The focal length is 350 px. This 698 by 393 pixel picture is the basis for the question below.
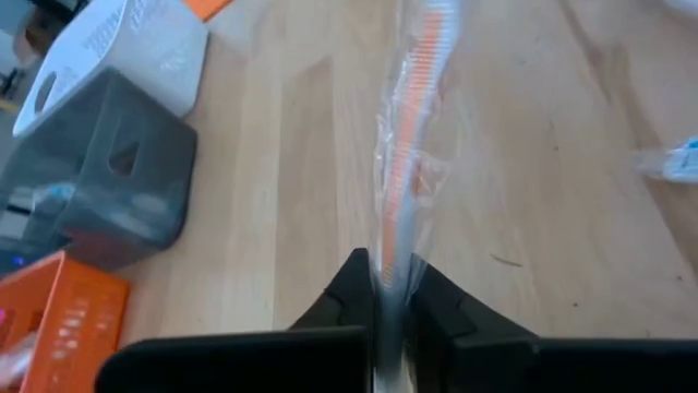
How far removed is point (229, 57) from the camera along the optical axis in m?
0.353

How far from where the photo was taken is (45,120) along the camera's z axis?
33.1 centimetres

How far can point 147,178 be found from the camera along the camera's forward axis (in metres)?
0.265

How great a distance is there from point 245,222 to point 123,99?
0.448ft

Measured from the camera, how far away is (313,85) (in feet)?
0.858

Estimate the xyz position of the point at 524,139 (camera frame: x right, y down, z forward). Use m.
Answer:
(0.079, -0.028, 0.161)

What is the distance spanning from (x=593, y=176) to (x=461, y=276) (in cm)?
6.6

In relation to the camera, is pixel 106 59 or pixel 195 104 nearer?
pixel 106 59

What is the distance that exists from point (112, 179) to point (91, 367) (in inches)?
5.45

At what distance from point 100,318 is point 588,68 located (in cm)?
35.2

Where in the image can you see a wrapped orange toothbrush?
[418,81]

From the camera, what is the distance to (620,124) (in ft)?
0.464

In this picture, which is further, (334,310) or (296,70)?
(296,70)

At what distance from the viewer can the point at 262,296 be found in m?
0.213

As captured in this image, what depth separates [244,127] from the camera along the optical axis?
29.1 centimetres

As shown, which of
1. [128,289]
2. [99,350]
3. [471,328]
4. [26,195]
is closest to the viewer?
[471,328]

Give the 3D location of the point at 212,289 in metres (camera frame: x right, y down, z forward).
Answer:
(-0.095, 0.061, 0.240)

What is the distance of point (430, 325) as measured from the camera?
6.8cm
